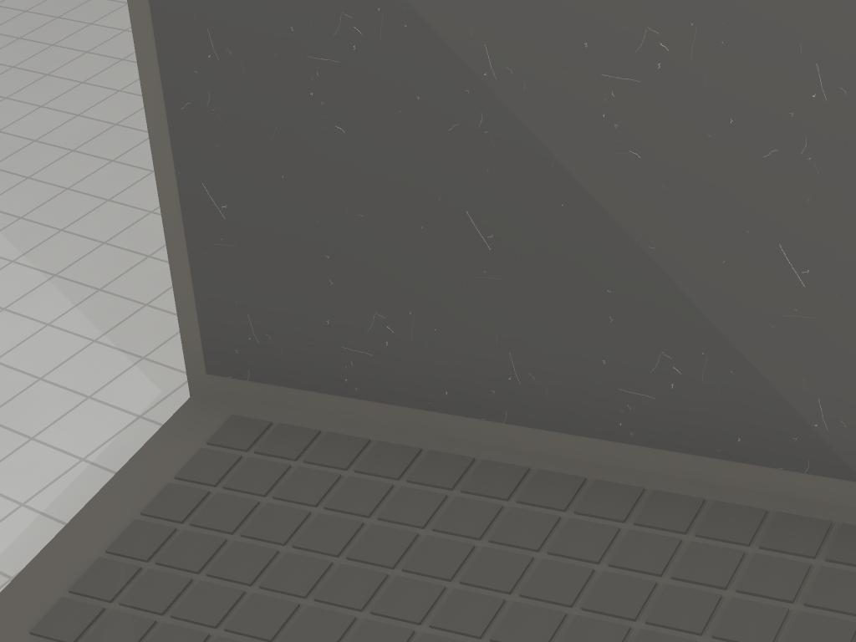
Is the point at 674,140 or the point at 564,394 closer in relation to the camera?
the point at 674,140

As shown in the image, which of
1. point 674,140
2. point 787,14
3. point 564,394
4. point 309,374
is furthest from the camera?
point 309,374

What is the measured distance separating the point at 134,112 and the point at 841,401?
458 mm

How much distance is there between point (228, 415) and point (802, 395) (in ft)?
0.656

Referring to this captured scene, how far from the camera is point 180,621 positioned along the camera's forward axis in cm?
52.8

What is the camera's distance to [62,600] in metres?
0.544

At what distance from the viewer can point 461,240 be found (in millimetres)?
549

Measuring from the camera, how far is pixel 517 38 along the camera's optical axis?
20.18 inches

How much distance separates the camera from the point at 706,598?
0.497 m

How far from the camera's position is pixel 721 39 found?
0.483 meters

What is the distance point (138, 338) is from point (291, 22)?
186 millimetres

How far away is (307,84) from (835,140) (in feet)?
0.538

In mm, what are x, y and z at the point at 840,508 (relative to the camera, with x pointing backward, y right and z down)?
(-521, 118, 54)

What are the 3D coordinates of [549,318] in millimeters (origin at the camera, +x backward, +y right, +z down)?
(-545, 36, -1)

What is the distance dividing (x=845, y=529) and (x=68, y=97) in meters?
0.514

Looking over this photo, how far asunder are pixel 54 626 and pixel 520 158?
193mm

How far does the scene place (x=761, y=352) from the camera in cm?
51.4

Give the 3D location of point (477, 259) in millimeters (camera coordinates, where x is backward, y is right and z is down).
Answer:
(-549, 15, -18)

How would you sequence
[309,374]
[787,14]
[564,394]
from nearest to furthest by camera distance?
[787,14]
[564,394]
[309,374]

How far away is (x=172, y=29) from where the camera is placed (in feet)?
1.873

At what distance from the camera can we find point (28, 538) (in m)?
0.595

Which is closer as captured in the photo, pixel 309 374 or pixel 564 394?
pixel 564 394
